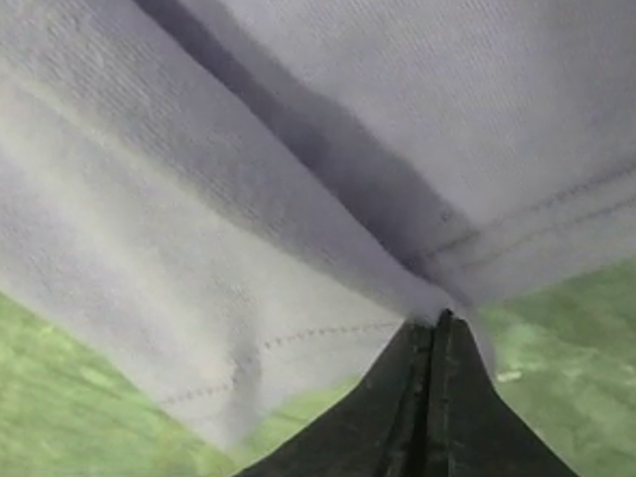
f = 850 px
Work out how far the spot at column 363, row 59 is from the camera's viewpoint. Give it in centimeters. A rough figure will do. 12 cm
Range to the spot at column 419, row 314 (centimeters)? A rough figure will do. 15 cm
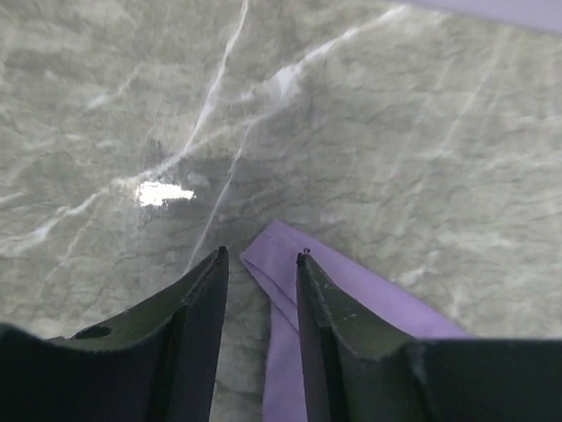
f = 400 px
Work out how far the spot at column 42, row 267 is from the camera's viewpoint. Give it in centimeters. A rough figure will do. 16 cm
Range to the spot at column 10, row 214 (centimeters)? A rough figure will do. 16 cm
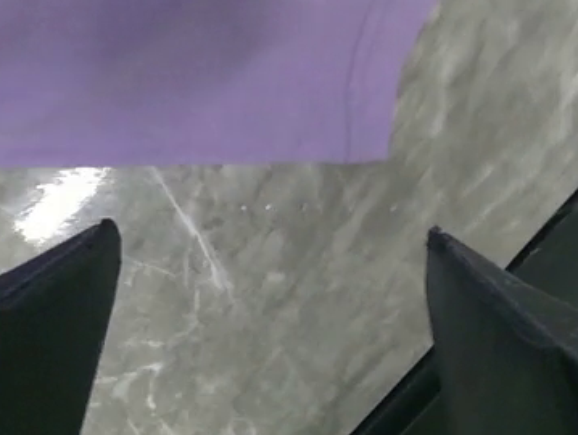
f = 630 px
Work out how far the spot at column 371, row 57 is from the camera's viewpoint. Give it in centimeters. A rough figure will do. 25 cm
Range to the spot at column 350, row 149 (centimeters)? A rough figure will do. 27 cm
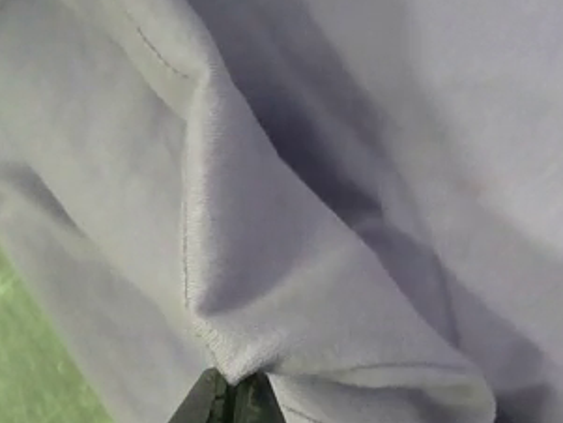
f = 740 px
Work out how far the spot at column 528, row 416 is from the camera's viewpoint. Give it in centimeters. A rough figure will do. 16 cm
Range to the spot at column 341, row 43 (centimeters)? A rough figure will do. 19 cm
